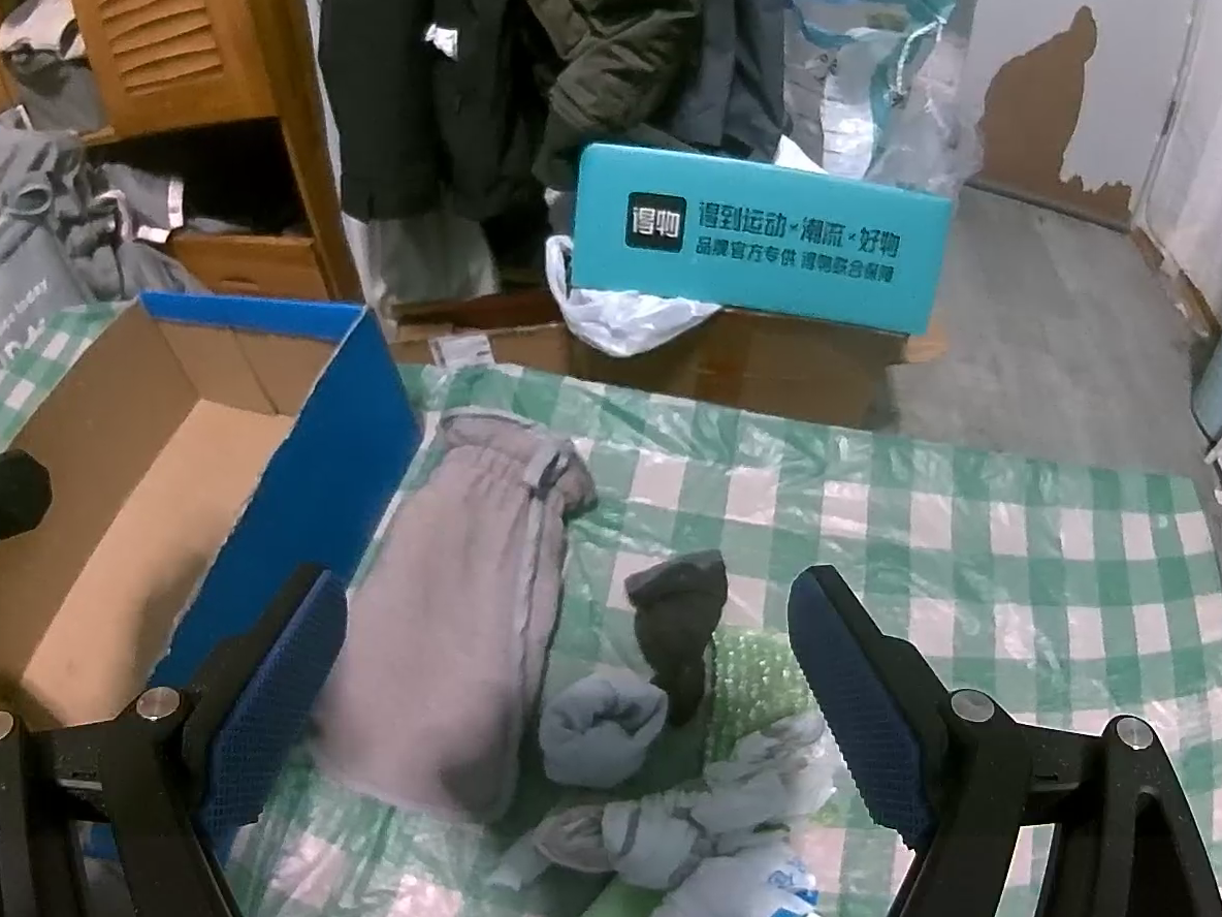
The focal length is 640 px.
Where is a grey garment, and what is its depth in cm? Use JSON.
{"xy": [438, 676], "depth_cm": 27.4}
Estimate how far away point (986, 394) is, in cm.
90.0
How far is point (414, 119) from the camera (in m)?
0.60
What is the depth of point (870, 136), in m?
0.51
